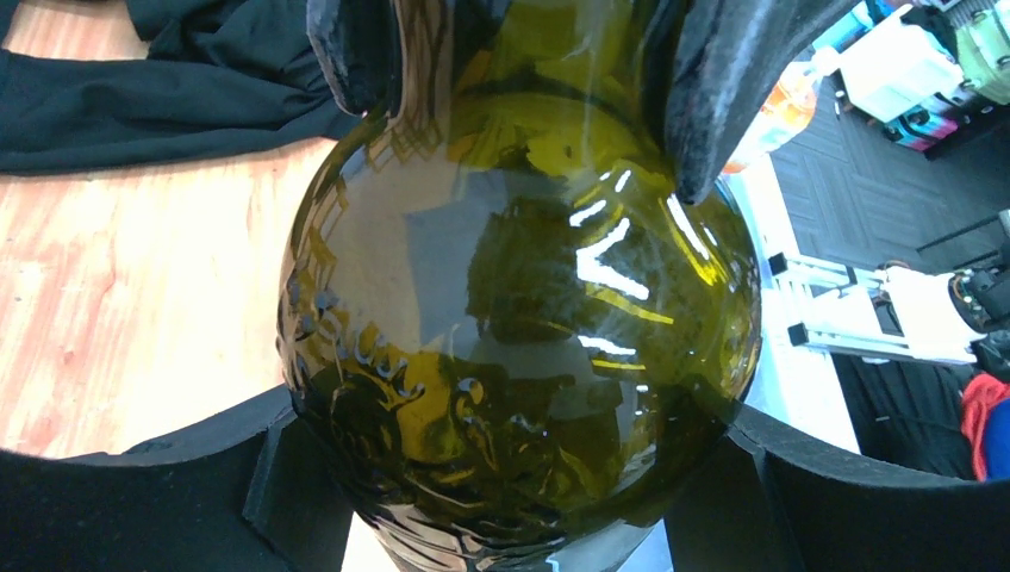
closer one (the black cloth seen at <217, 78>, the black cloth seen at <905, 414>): the black cloth seen at <217, 78>
